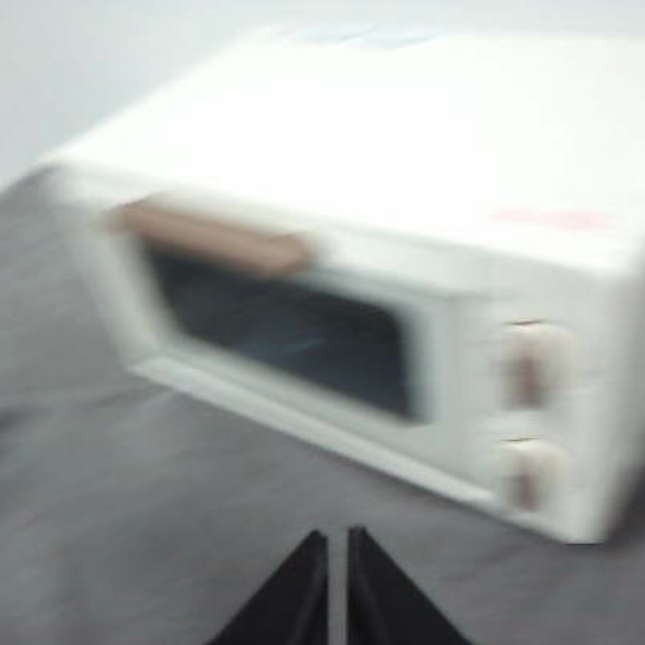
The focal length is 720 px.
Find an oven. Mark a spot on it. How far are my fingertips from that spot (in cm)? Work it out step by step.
Where the fingertips would meet: at (339, 553), depth: about 12.3 cm
Oven: at (434, 268), depth: about 31.2 cm
Forward = object depth - fingertip depth = 31.2 - 12.3 = 18.9 cm
Right of the fingertips: about 4.2 cm
Down from the fingertips: about -7.8 cm
Total distance = sqrt(forward^2 + right^2 + down^2) = sqrt(18.9^2 + 4.2^2 + (-7.8)^2) = 20.9 cm
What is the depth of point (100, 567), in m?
0.461
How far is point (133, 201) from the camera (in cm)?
41.0
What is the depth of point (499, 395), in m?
0.335
